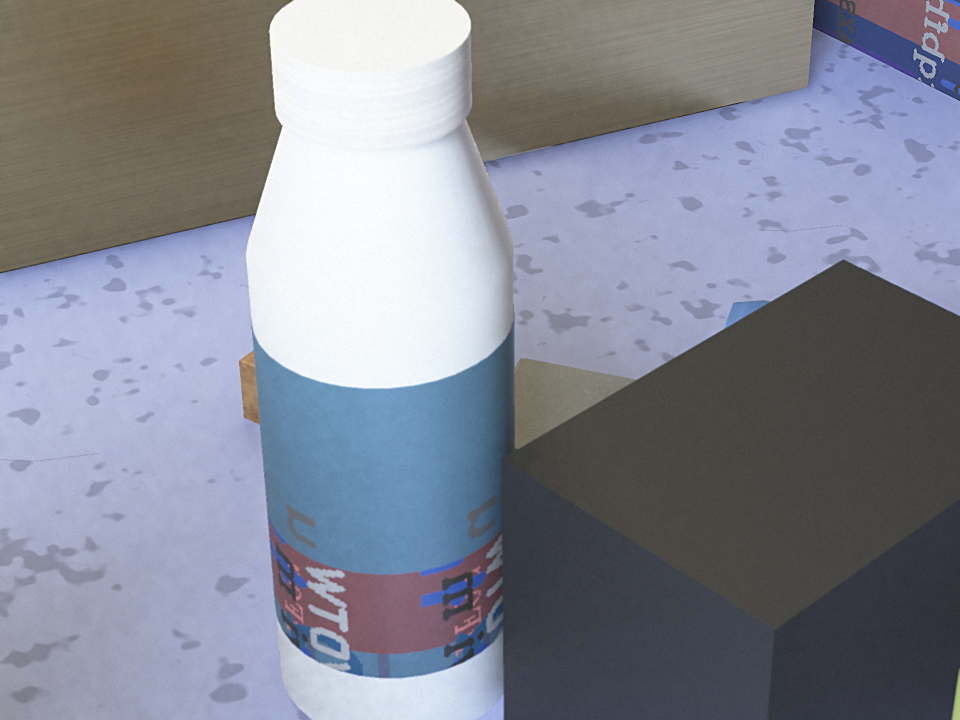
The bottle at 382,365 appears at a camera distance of 346 millimeters.
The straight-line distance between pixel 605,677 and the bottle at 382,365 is 63 millimeters.
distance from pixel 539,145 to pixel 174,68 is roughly 99 millimeters
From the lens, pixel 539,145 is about 557 millimeters away.
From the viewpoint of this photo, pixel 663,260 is 519 millimeters away.
